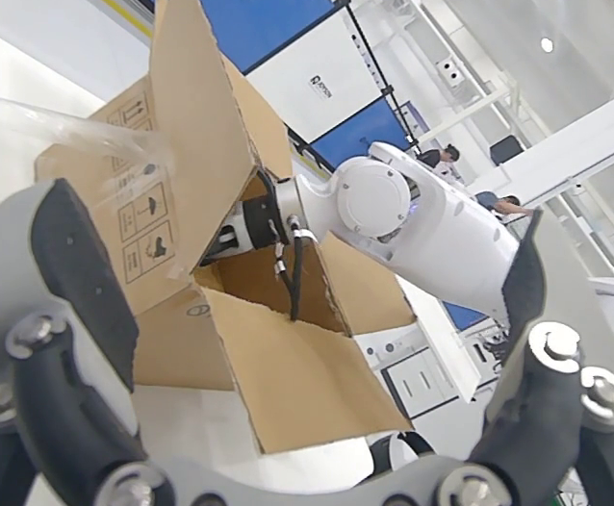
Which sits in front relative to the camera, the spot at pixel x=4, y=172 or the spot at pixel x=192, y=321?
spot at pixel x=192, y=321
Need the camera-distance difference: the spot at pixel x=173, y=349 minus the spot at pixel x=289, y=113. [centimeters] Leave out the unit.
-363.7
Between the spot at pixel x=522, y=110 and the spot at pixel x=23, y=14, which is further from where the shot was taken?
spot at pixel x=522, y=110
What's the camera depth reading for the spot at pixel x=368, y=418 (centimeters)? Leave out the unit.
42.7
